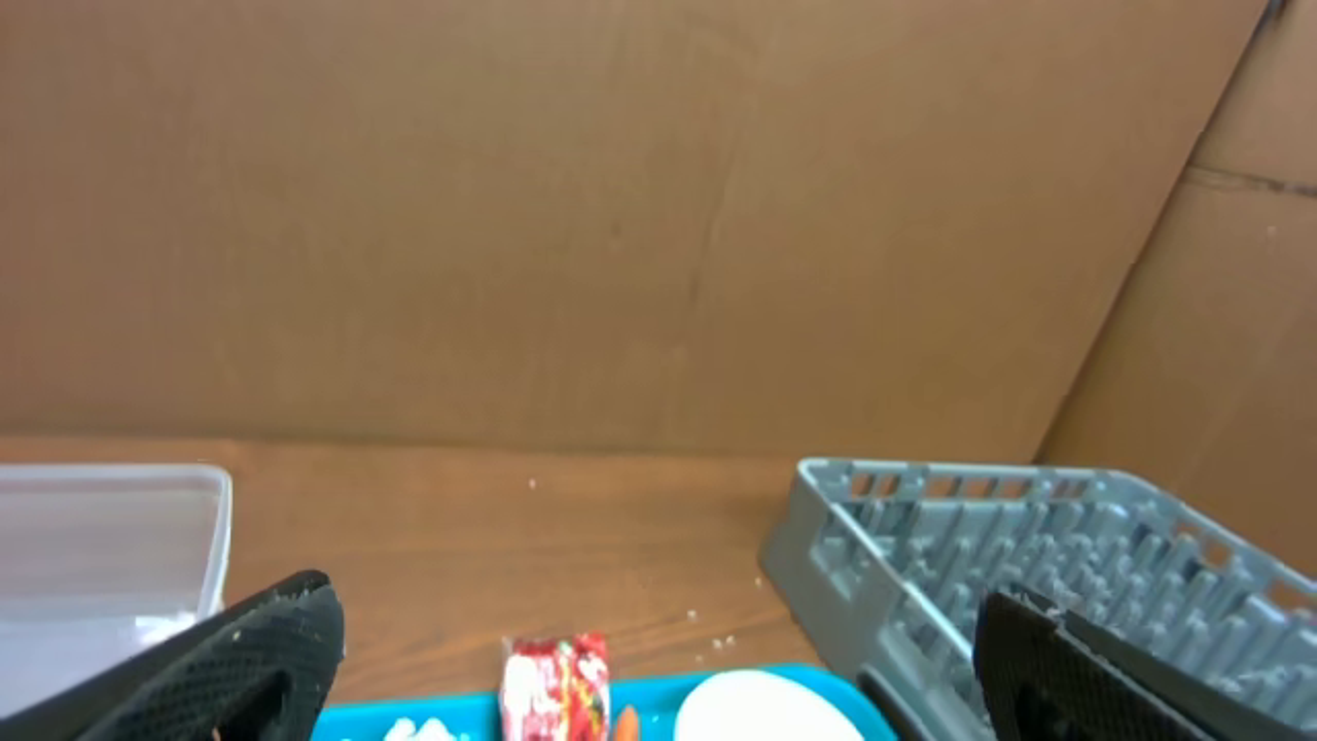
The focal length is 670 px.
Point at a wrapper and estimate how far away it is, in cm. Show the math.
Location: (558, 684)
Endpoints: (501, 687), (608, 687)
Apparent size = 608 - 501 = 107 px
Physical size ≈ 6.5 cm
Depth = focal length × physical size / apparent size = 670 × 6.5 / 107 = 40.7 cm
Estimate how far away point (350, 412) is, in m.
0.64
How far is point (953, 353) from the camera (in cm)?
88.3
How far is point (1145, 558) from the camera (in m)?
0.71
